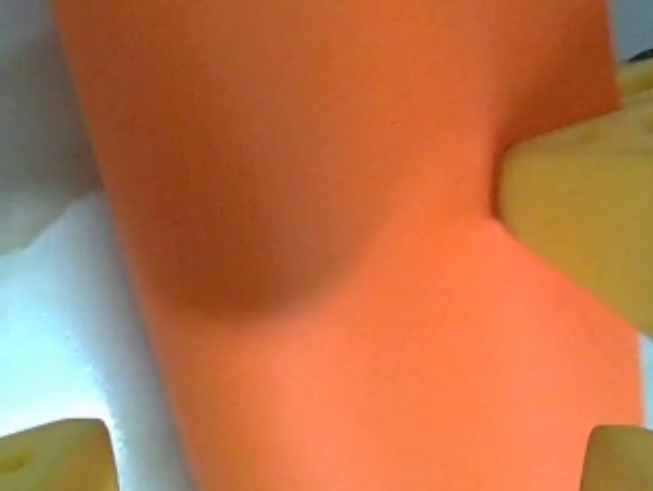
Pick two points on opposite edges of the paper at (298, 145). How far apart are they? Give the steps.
Physical size: about 8.4 cm
Edge pixels: (98, 168), (609, 110)
Size in the image = sqrt((609 - 98)^2 + (168 - 110)^2) = 514 px
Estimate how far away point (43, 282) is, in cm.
12.0
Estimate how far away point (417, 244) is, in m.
0.133
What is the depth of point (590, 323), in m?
0.155
